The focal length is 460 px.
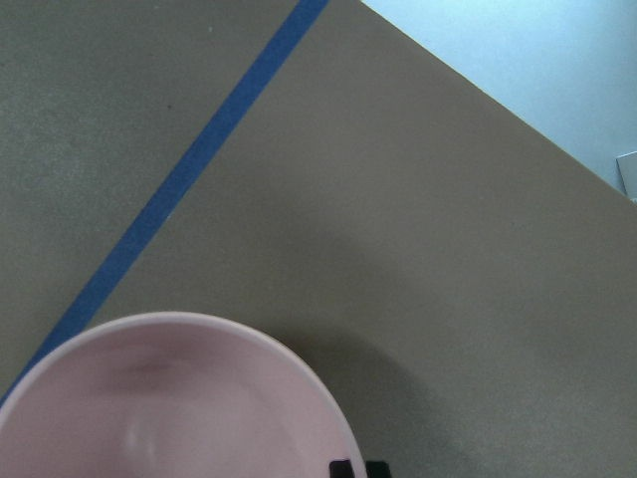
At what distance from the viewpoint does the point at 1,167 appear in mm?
189

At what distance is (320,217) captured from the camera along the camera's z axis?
19.0 cm

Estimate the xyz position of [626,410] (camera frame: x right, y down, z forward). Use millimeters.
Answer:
(128, 72, 190)

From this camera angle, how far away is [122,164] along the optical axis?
0.190 meters

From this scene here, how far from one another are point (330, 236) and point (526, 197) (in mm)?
83

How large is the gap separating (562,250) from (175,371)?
16.5 cm

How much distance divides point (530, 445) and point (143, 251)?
0.179 m

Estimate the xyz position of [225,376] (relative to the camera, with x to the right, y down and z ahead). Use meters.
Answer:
(-0.037, 0.056, 0.184)

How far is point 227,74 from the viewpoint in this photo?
19.0cm

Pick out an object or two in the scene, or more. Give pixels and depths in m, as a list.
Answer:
- bowl (168, 397): 0.185 m
- blue tape lines (188, 168): 0.190 m

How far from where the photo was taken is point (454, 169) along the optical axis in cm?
19.1

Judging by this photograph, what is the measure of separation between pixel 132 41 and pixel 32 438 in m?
0.157

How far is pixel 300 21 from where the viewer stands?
0.191m

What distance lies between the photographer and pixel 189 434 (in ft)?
0.616

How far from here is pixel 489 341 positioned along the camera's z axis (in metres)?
0.190
